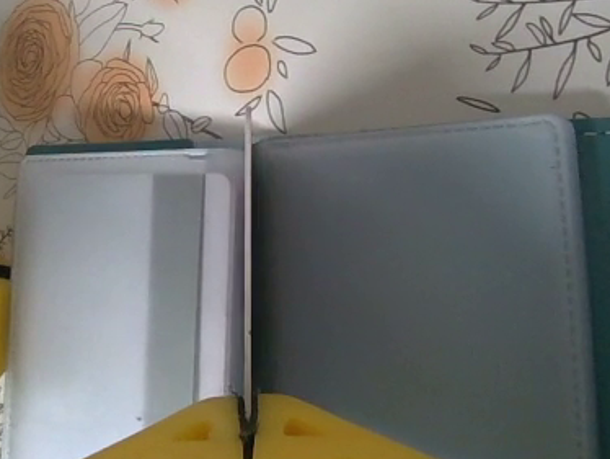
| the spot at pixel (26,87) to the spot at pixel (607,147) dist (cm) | 16 |
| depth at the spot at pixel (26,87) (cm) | 18 |
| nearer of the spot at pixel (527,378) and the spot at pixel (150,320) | spot at pixel (527,378) |
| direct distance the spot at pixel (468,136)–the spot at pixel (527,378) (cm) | 4 |
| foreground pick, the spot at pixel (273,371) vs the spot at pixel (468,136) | spot at pixel (468,136) |
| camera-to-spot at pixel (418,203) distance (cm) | 11 |
